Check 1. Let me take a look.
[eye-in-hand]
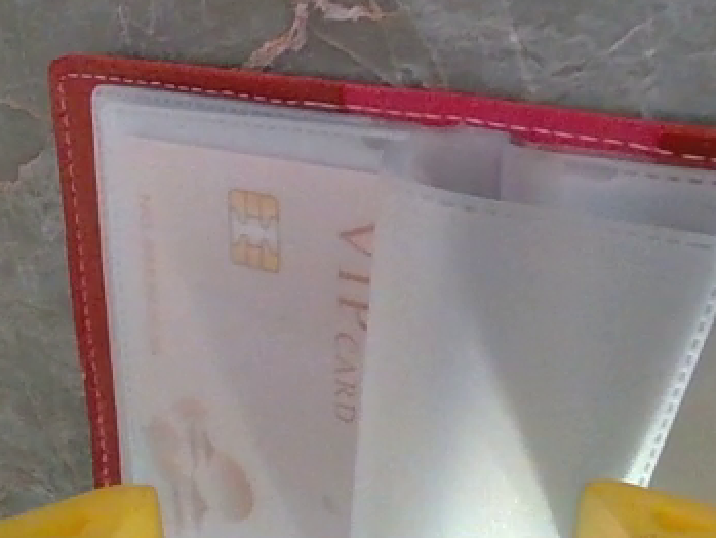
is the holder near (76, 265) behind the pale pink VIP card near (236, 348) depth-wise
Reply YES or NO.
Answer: YES
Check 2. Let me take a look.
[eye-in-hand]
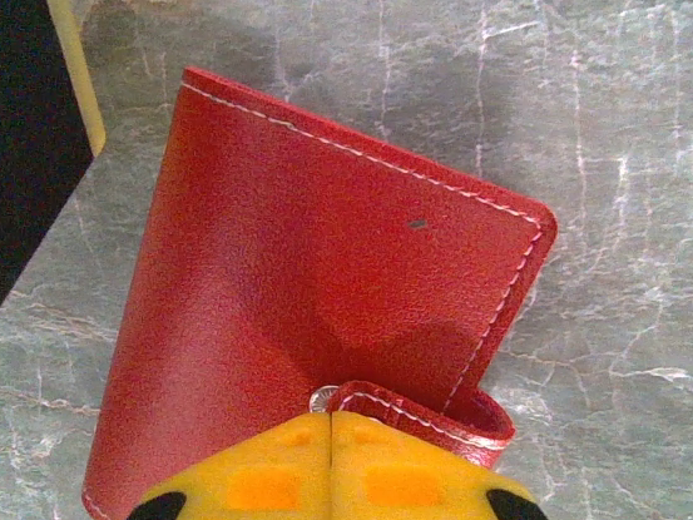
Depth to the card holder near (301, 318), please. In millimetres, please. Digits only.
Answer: 95
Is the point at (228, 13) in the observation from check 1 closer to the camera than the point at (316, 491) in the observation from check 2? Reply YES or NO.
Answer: NO
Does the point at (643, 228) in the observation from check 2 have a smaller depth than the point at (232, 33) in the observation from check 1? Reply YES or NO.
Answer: YES
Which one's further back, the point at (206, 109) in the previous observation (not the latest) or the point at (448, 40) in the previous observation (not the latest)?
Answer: point at (206, 109) in the previous observation (not the latest)
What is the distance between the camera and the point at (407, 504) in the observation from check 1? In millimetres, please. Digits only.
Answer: 110
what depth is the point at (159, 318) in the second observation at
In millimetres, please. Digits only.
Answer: 101
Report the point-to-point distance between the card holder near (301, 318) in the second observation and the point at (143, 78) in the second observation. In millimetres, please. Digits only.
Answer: 63
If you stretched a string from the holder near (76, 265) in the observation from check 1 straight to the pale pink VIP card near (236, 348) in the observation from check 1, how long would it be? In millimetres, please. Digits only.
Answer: 44
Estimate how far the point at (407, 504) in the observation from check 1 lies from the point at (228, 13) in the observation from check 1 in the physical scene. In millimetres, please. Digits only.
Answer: 75
